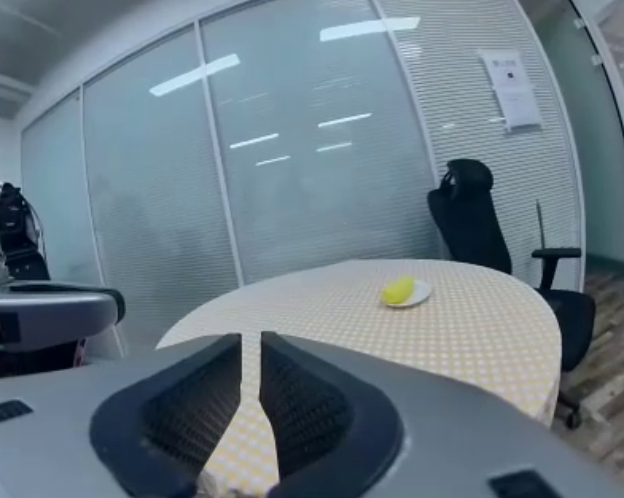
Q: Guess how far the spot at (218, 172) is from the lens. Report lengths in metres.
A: That's 1.170 metres.
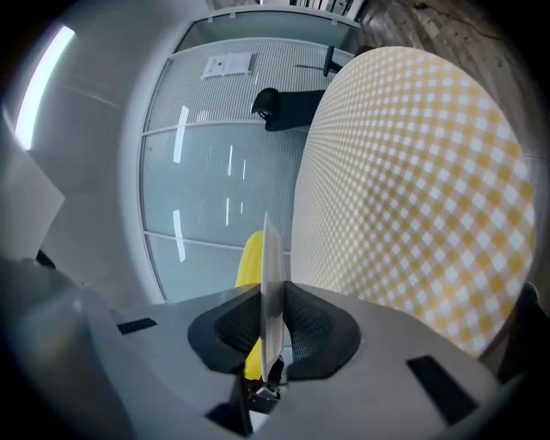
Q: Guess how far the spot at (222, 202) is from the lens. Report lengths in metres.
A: That's 1.041 metres.
